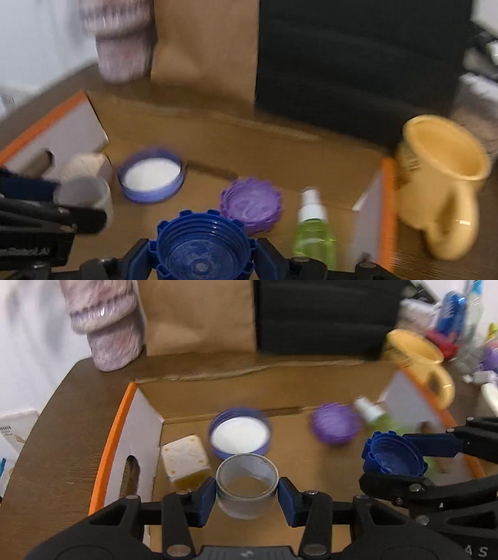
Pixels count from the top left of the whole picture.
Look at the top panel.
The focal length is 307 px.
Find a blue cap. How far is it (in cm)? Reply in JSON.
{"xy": [204, 256], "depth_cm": 13.6}
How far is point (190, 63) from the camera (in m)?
0.457
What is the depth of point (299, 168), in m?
0.264
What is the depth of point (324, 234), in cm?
22.3
